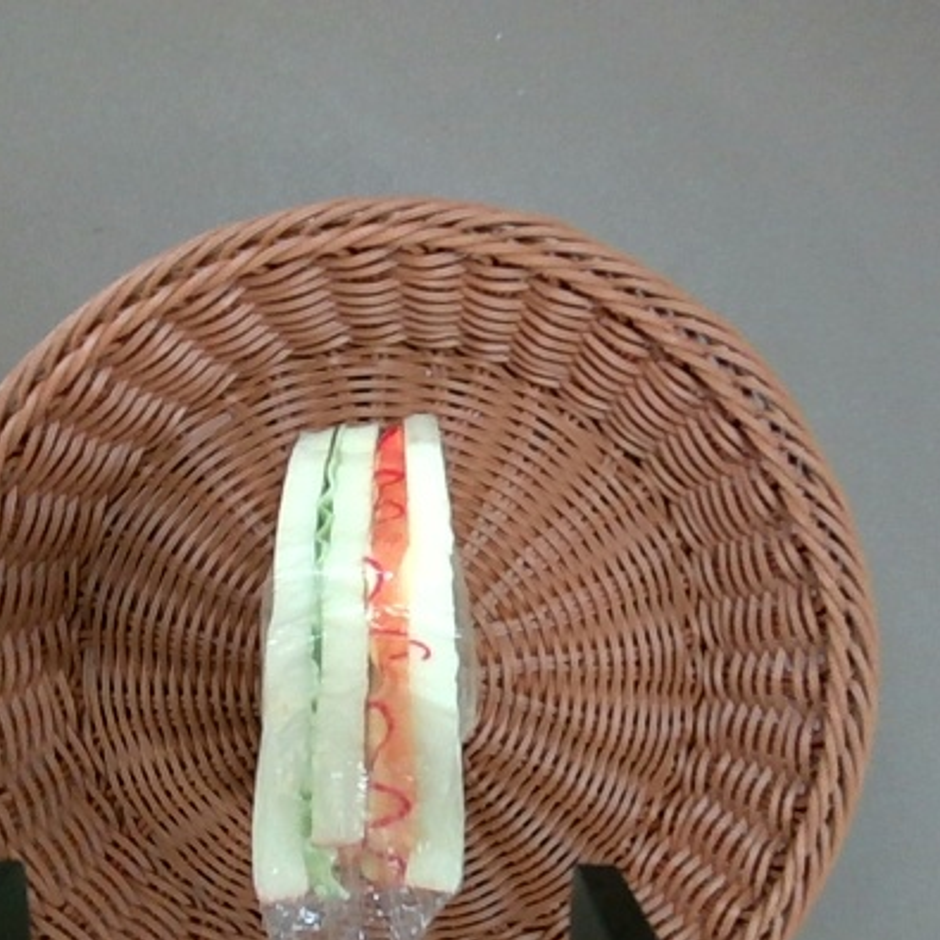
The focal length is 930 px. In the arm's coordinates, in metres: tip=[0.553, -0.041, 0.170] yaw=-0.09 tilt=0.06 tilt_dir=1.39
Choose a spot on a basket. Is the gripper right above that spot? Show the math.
Basket: at (679, 598)
Spot straight below the gripper: (320, 789)
Error right in the picture: about 0.118 m
Error up in the picture: about 0.029 m
Picture right, in the arm's axes = (cos(yaw), sin(yaw)) = (cos(-0.09), sin(-0.09)) = (0.996, -0.090)
Picture up, in the arm's axes = (-sin(yaw), cos(yaw)) = (0.090, 0.996)
Move = error right * picture right + error up * picture up = 0.118 * (0.996, -0.090) + 0.029 * (0.090, 0.996) = (0.120, 0.018) m
Goal = tip + move = (0.553, -0.041) + (0.120, 0.018) = (0.673, -0.023) m
Distance to move = sqrt(0.120^2 + 0.018^2) = 0.121 m
Lined up (within 0.02 m)? 0.121 >= 0.02, so no
